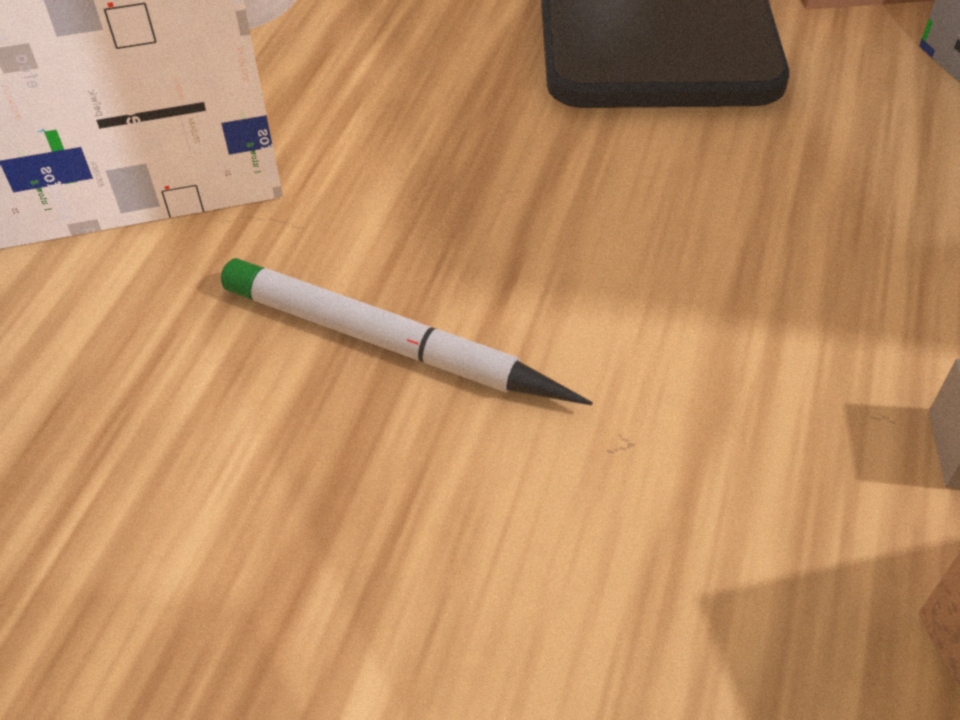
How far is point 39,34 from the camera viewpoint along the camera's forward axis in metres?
0.231

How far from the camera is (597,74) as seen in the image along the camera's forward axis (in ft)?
0.990

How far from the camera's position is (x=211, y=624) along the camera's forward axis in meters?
0.208

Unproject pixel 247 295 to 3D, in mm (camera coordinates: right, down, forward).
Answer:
(-55, -15, 256)

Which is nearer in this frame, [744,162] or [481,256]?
[481,256]

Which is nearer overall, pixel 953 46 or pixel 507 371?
pixel 507 371

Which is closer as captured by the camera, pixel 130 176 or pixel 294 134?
pixel 130 176

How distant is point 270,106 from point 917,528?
0.202 m

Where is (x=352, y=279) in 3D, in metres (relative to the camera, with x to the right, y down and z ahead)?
(-0.031, -0.020, 0.264)

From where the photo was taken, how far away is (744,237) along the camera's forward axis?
27.2 cm

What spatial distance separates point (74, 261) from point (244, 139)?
5.2cm

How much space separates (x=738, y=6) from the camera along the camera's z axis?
0.322 metres

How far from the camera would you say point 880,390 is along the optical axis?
0.242 metres

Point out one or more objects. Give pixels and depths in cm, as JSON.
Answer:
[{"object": "pen", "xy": [391, 331], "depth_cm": 24.4}]

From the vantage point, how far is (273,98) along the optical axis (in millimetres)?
310

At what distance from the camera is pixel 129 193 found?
26.9 cm

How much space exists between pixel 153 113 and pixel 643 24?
5.72 inches
